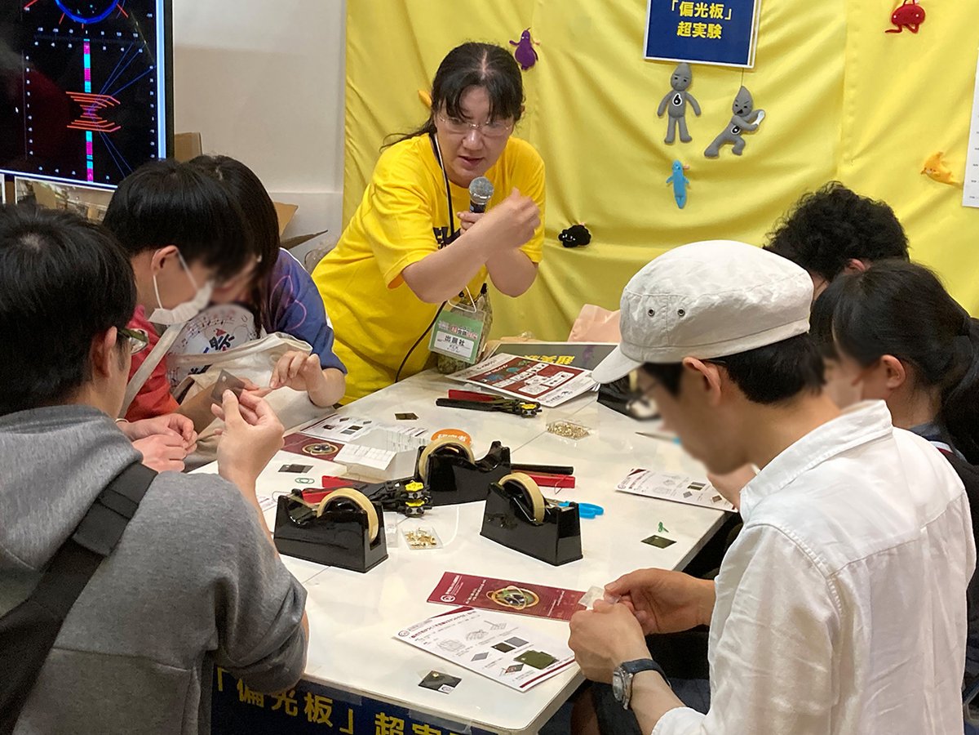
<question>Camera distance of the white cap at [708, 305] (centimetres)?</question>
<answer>148</answer>
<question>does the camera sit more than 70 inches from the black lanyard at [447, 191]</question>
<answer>yes</answer>
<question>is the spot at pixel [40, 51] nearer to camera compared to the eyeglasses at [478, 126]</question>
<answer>no</answer>
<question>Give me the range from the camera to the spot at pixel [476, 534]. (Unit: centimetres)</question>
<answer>236</answer>
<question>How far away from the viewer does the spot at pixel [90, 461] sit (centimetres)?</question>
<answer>168</answer>
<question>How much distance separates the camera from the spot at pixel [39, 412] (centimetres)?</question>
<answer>166</answer>
